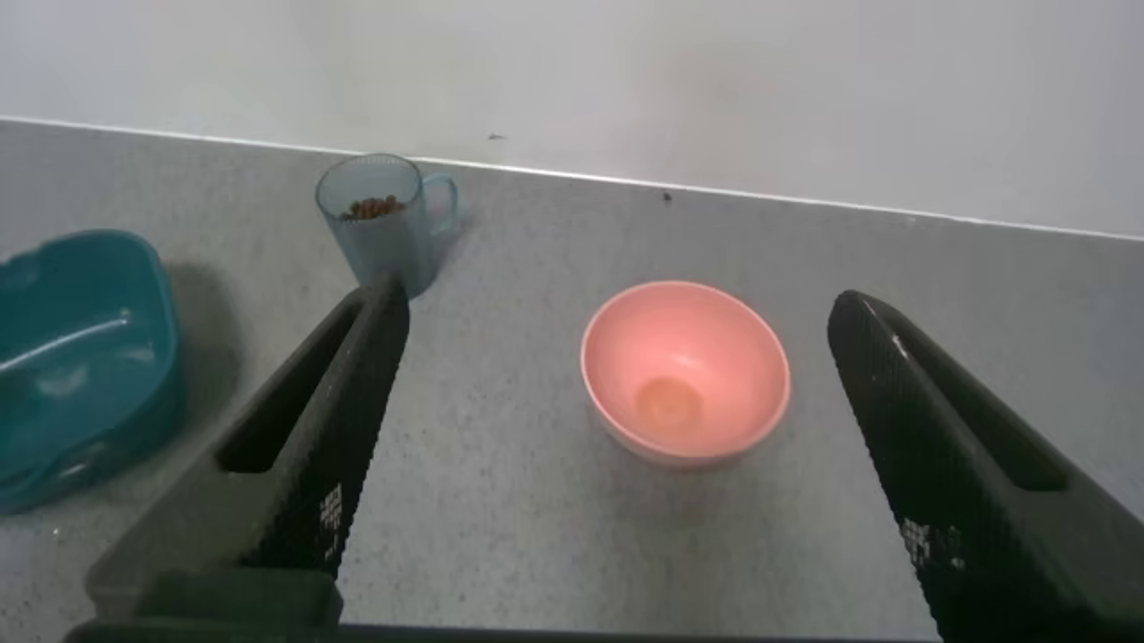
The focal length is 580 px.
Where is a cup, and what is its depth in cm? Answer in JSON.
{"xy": [390, 242], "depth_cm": 46.8}
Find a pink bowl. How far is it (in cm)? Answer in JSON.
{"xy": [685, 368], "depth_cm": 47.5}
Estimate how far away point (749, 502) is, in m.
0.422
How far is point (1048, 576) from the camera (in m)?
0.066
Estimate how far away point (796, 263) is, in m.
0.572
